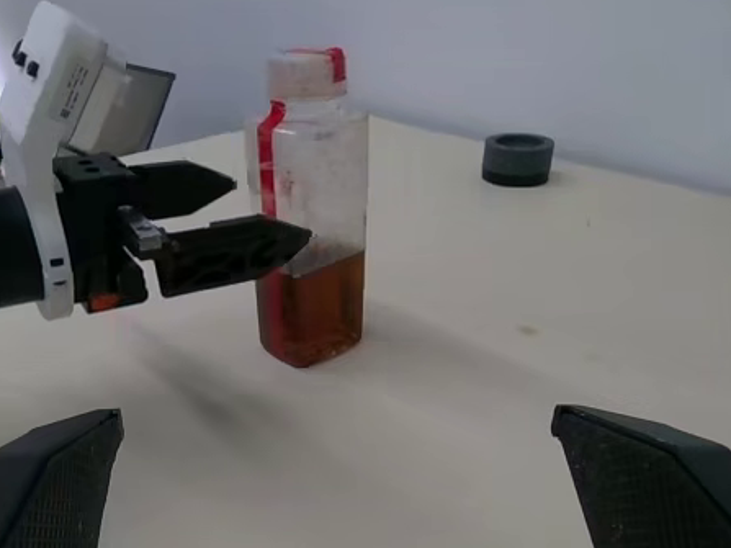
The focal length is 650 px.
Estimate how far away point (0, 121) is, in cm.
24.6
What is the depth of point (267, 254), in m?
0.297
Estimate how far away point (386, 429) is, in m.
0.313
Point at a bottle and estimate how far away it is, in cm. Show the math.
Pixel: (314, 221)
Endpoints: (307, 49), (307, 367)
Size in pixels = 367 − 49 = 318 px
Real size ≈ 16.0 cm
Distance from the camera = focal length × real size / size in pixels = 650 × 16.0 / 318 = 32.7 cm
